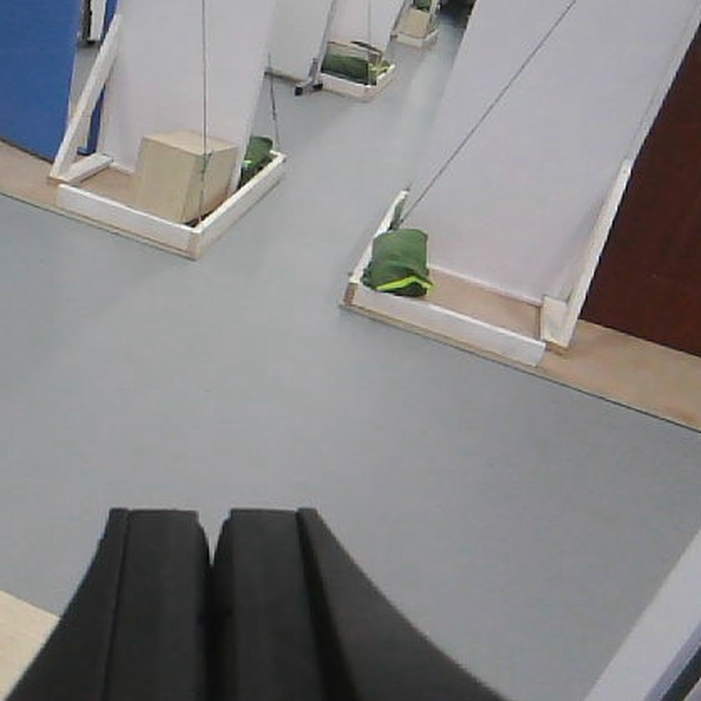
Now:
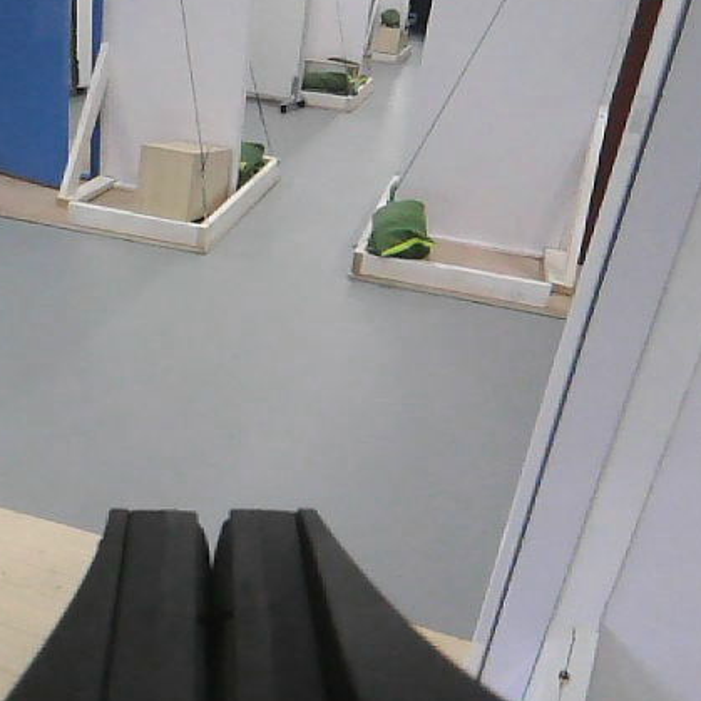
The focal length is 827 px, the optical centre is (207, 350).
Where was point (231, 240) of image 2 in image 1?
[224, 245]
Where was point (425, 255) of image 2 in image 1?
[422, 295]
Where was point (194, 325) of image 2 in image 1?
[171, 347]
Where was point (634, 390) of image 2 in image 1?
out of view
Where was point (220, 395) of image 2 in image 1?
[186, 438]
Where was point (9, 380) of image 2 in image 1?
out of view
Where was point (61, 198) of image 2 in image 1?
[52, 176]
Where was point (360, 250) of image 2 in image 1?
[355, 279]
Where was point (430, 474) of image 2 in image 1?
[392, 560]
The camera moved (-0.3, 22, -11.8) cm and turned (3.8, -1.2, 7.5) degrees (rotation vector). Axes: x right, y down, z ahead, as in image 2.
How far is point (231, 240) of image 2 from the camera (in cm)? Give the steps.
Same point in image 1: (224, 245)
Lens distortion: small
Without the rotation = (224, 245) rotated by (-3.8, 1.2, -7.5) degrees = (231, 298)
Shift in y = 298 - 240 = 58 px
Pixels from centre = 298 - 350 = -52 px
Depth = (focal length * move down - pixels from centre * move ahead) / shift = (827 * 22 - (-52) * (-11.8)) / 58 = (18194 - 613.6) / 58 = 17580.4 / 58 = 303.1 cm
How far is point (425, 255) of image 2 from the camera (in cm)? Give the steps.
Same point in image 1: (422, 295)
Lens distortion: small
Without the rotation = (422, 295) rotated by (-3.8, 1.2, -7.5) degrees = (434, 321)
Shift in y = 321 - 255 = 66 px
Pixels from centre = 321 - 350 = -29 px
Depth = (focal length * move down - pixels from centre * move ahead) / shift = (827 * 22 - (-29) * (-11.8)) / 66 = (18194 - 342.2) / 66 = 17851.8 / 66 = 270.5 cm
